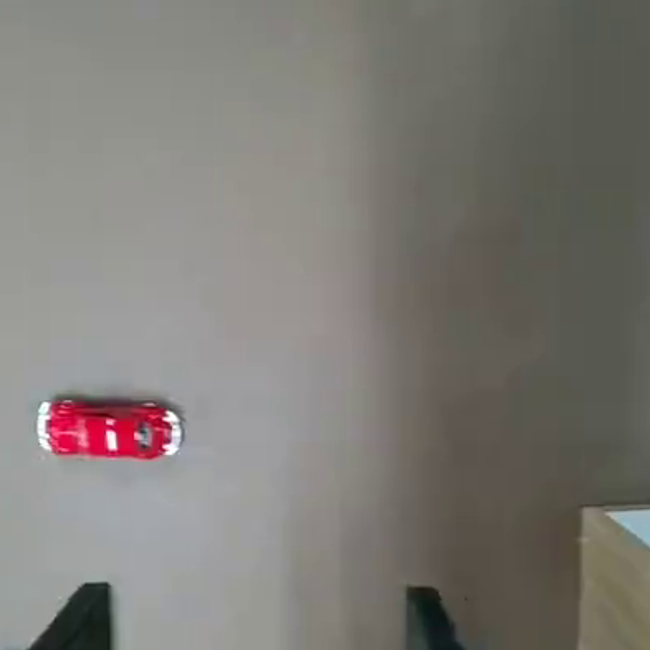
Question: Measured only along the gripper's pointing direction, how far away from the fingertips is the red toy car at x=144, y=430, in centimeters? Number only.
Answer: 37.7

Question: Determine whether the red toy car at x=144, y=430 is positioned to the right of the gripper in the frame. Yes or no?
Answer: no

